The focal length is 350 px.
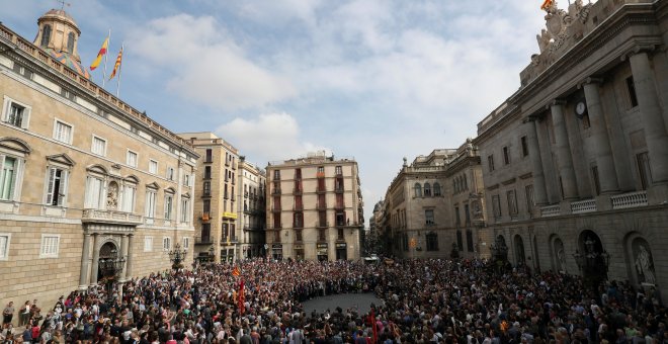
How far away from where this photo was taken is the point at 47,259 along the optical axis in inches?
731

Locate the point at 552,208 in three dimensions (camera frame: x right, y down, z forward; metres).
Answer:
(13.93, 2.36, 22.58)

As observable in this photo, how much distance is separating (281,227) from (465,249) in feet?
85.5

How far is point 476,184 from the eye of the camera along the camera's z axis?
37562mm

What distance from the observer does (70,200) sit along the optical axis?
66.8 ft

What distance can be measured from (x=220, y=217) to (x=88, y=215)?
23803 millimetres

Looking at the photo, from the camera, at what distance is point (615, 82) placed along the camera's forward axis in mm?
18375

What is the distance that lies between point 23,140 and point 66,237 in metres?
5.82

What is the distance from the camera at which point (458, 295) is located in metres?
17.9

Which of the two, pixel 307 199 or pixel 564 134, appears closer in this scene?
pixel 564 134

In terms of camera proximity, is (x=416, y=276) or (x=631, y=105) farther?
(x=416, y=276)

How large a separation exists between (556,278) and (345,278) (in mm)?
14891

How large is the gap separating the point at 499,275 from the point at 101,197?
26.7 m

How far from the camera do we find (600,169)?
1841 cm

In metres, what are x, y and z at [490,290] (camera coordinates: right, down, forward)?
(7.77, 5.91, 17.58)

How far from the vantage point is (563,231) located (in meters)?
21.2

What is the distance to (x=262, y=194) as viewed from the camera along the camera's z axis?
209 feet

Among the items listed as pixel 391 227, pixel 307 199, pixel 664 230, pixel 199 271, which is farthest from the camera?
pixel 391 227

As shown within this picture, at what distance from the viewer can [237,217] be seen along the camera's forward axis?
1987 inches

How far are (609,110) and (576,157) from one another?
3.50 m

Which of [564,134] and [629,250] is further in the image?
[564,134]

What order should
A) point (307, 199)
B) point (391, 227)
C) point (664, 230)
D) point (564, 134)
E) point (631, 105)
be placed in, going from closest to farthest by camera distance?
point (664, 230) < point (631, 105) < point (564, 134) < point (307, 199) < point (391, 227)

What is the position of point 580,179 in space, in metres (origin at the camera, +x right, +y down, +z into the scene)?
(14.74, 0.45, 21.14)
